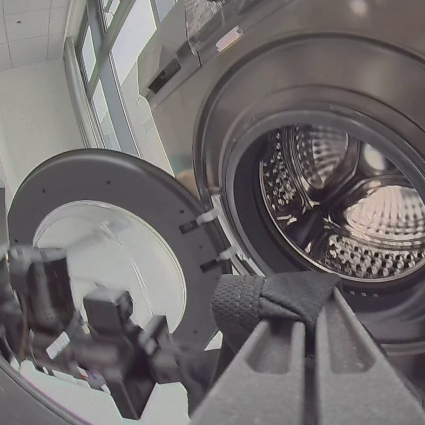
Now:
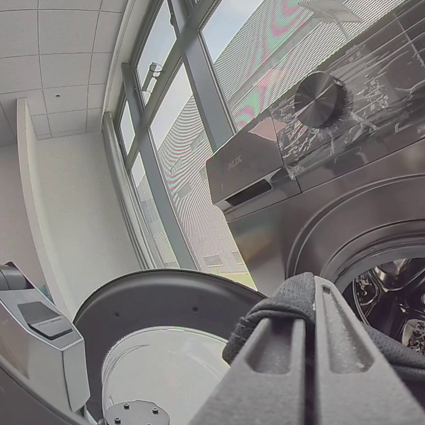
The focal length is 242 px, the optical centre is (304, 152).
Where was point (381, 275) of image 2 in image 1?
[306, 187]
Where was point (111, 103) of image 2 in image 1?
[73, 28]
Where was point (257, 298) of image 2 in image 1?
[165, 177]
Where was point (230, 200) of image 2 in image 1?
[152, 87]
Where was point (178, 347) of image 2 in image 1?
[94, 223]
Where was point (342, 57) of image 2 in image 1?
out of view
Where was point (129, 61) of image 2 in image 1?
out of view
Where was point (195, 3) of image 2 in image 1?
out of view
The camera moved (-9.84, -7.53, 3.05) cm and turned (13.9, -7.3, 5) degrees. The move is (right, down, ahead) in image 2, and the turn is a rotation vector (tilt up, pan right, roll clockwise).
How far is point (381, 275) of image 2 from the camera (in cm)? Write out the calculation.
In image 1: (306, 187)
Lens distortion: too large to triangulate
Depth ≈ 58.8 cm
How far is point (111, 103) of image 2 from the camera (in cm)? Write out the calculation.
In image 1: (73, 28)
Lens distortion: too large to triangulate
Depth ≈ 305.8 cm
